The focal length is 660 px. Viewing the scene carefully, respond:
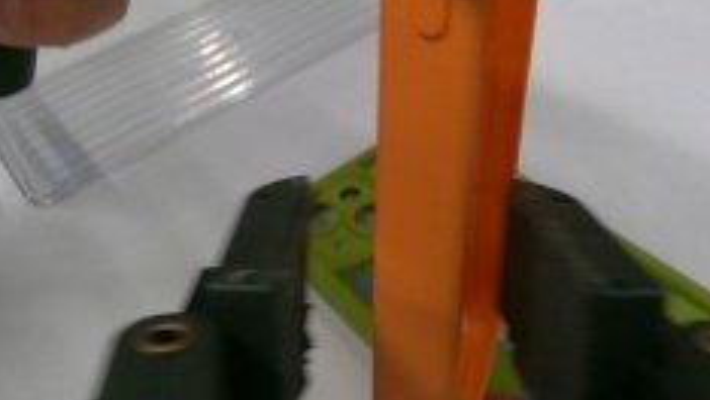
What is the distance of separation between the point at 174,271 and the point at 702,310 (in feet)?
0.53

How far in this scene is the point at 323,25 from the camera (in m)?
0.33

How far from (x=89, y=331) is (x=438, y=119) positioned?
0.587 ft

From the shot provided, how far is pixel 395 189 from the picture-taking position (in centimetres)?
6.8

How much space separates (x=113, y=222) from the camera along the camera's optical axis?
0.24 metres

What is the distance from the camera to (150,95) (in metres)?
0.30

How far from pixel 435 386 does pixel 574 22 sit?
0.884 feet

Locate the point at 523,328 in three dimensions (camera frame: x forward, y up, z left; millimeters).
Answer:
(92, -18, -23)

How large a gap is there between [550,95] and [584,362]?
0.21 meters

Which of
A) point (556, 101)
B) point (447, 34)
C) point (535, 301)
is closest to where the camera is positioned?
point (447, 34)

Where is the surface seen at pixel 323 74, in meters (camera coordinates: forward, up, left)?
(0.299, 0.057, 0.015)

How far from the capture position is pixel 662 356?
6.9cm

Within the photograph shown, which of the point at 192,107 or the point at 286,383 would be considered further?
the point at 192,107

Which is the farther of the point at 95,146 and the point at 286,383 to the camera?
the point at 95,146

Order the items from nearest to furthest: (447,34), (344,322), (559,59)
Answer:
1. (447,34)
2. (344,322)
3. (559,59)

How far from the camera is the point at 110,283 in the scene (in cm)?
22.2

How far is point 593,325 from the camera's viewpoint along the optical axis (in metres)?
0.07

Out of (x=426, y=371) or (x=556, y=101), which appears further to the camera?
(x=556, y=101)

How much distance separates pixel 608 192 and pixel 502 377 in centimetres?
9.0

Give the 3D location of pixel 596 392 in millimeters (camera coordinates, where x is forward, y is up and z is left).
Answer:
(73, -21, -26)

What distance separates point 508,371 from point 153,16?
281 mm

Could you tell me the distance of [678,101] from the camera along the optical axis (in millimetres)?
257

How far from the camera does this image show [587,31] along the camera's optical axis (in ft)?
0.98
